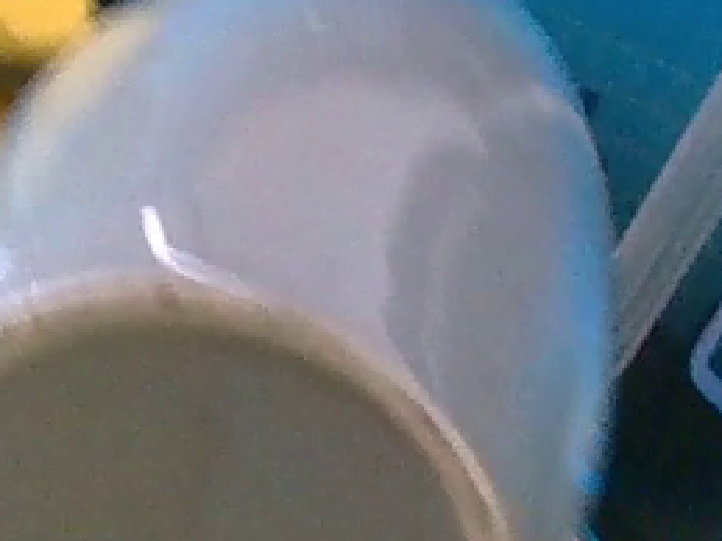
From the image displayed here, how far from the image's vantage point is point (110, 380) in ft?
0.262

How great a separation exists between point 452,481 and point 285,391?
1.4 cm

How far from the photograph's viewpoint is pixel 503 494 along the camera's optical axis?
0.081 m

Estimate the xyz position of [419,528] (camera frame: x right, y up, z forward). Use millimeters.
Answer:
(4, -19, 82)

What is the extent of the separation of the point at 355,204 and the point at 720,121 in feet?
2.716

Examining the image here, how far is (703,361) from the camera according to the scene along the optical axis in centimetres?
85.3

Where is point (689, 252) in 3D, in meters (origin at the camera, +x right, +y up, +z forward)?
(0.264, 0.015, 0.887)

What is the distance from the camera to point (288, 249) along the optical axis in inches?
3.11

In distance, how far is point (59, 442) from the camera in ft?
0.271

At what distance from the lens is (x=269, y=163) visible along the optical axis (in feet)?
0.278

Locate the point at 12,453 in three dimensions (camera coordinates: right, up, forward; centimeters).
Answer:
(-2.7, -1.4, 8.3)

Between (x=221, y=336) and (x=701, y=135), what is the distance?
33.01 inches

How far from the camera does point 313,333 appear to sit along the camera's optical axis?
75mm

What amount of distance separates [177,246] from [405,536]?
28 mm

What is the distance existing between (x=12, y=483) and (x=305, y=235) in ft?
0.100

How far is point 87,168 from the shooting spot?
8.5 centimetres

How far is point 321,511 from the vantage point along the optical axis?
84 millimetres
